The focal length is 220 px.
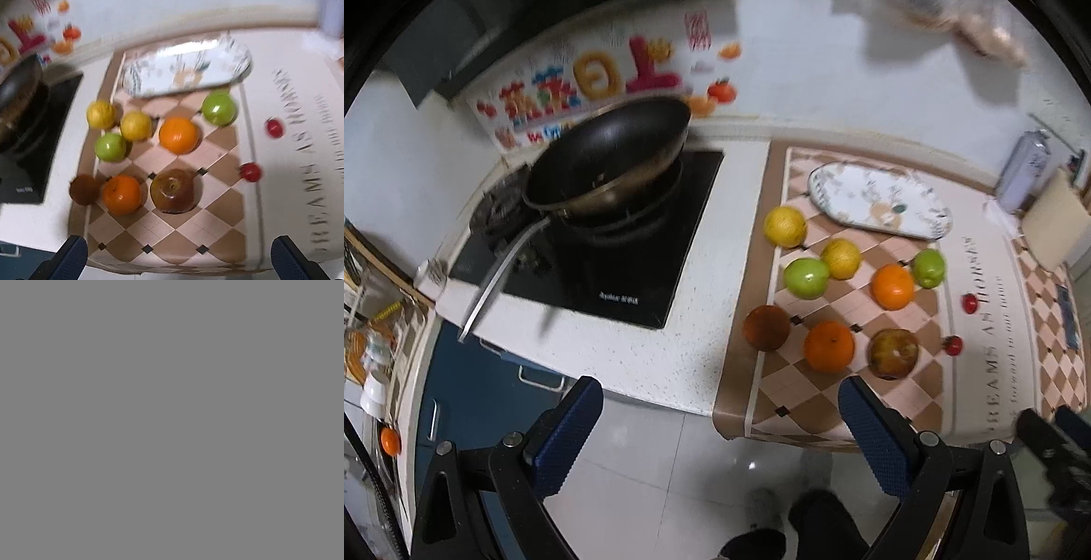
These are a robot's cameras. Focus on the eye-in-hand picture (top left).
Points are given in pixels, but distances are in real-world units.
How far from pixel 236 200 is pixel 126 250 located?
0.184 meters

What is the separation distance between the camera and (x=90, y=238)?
338 mm

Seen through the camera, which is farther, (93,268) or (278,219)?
(93,268)

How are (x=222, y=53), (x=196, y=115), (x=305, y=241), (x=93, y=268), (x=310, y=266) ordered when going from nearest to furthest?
(x=310, y=266), (x=305, y=241), (x=196, y=115), (x=222, y=53), (x=93, y=268)

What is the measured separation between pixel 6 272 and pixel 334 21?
1633mm

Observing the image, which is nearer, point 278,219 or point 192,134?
point 278,219

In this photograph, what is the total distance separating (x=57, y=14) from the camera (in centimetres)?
51.1

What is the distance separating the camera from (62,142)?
1.589 feet

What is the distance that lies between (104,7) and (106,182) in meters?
0.467

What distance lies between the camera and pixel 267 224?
0.891 feet

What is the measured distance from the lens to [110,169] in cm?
39.9

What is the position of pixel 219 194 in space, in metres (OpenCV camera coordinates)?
(0.070, 0.079, 0.316)

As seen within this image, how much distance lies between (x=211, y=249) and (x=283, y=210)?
0.117m

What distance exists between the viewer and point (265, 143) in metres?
0.337

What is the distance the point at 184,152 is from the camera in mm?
350

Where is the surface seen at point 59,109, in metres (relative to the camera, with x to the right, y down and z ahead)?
(-0.305, -0.093, 0.551)

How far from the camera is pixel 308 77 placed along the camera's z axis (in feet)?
1.251

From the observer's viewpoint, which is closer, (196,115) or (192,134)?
(192,134)

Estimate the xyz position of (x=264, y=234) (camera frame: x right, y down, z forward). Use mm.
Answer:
(127, 126, 266)

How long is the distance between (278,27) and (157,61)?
0.335 meters

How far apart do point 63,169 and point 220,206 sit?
0.334 meters

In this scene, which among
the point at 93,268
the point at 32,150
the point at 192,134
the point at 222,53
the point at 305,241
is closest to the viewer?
the point at 305,241

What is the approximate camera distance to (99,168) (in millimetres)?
408
